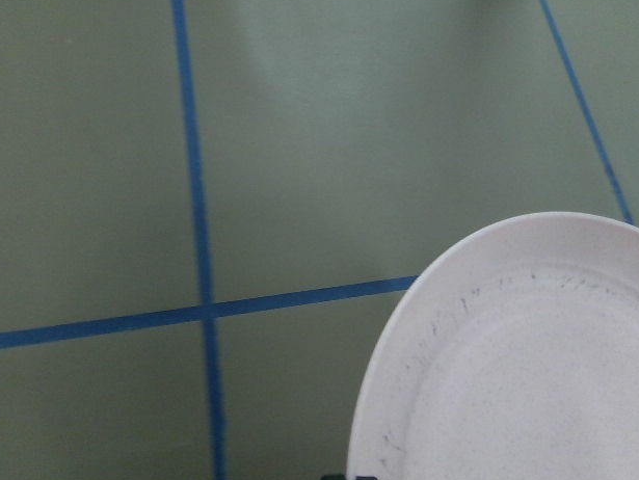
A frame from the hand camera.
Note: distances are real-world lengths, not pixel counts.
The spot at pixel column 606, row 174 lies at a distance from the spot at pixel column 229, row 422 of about 0.423 meters.
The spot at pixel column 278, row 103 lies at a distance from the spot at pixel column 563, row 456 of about 0.319 meters.
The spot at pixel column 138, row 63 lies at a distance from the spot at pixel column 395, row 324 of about 0.312 meters.
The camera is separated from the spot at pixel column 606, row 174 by 0.480 meters.
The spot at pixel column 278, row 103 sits 0.405 meters from the camera.
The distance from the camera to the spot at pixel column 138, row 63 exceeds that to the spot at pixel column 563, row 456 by 0.175 meters.
